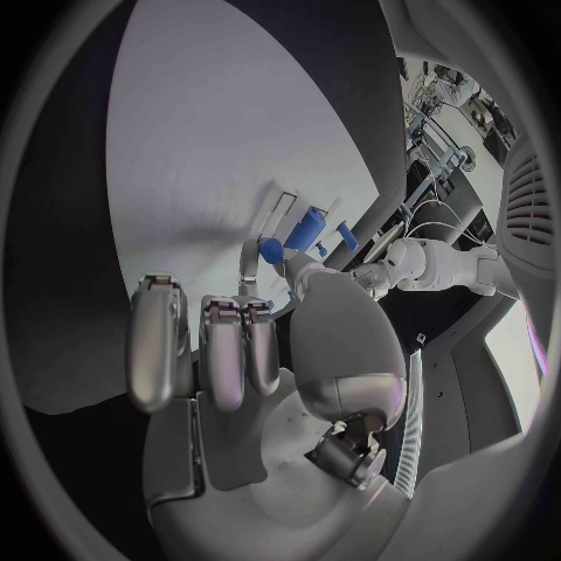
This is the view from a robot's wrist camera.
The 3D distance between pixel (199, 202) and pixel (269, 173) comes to 5.5 cm.
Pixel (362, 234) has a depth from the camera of 44.0 cm.
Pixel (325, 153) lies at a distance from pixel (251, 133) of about 7.8 cm.
